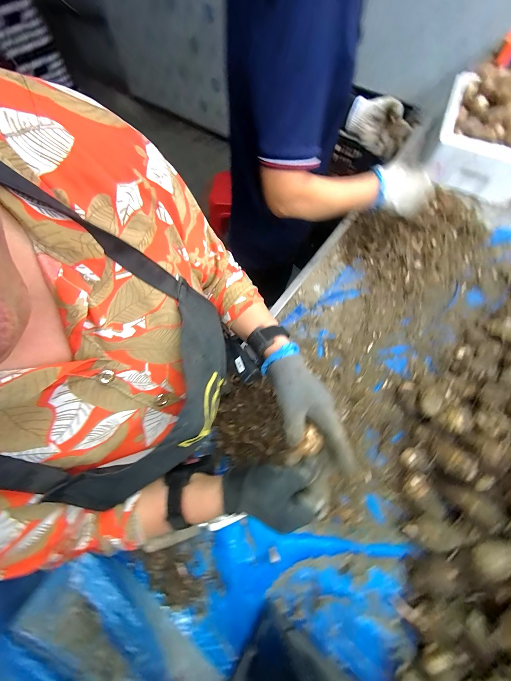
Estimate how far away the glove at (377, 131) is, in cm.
61.6
